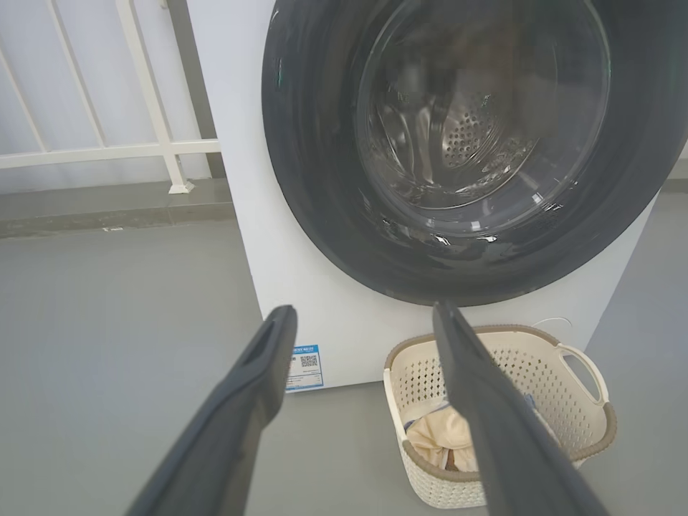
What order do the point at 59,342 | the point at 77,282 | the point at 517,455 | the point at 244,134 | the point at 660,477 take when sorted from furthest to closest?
1. the point at 77,282
2. the point at 59,342
3. the point at 660,477
4. the point at 244,134
5. the point at 517,455

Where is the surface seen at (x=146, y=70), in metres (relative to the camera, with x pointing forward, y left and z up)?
(0.898, 0.488, 0.465)

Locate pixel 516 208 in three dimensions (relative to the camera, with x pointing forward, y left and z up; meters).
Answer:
(0.466, -0.234, 0.067)

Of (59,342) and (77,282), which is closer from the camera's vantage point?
(59,342)

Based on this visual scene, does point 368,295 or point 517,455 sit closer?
point 517,455

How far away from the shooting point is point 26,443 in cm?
58.6

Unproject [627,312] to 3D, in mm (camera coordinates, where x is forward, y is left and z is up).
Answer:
(725, -619, -121)

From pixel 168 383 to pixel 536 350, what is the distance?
63.5 centimetres

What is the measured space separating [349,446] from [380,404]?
8.7 centimetres

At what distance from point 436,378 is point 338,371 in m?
0.16

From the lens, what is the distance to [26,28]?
862 mm

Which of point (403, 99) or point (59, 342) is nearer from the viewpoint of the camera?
point (403, 99)

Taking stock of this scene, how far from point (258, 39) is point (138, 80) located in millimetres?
805

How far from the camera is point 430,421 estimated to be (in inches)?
20.15

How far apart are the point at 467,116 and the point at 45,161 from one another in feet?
3.83

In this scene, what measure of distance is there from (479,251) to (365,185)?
17.4 cm

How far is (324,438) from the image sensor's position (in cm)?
56.4

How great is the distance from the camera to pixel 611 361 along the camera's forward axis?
0.62 m

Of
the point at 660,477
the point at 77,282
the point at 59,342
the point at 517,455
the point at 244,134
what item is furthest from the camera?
the point at 77,282

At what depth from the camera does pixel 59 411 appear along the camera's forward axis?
0.64 metres

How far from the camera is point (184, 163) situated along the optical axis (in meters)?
1.11

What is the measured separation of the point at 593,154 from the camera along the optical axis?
40.0 centimetres

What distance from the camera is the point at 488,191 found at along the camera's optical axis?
477 millimetres
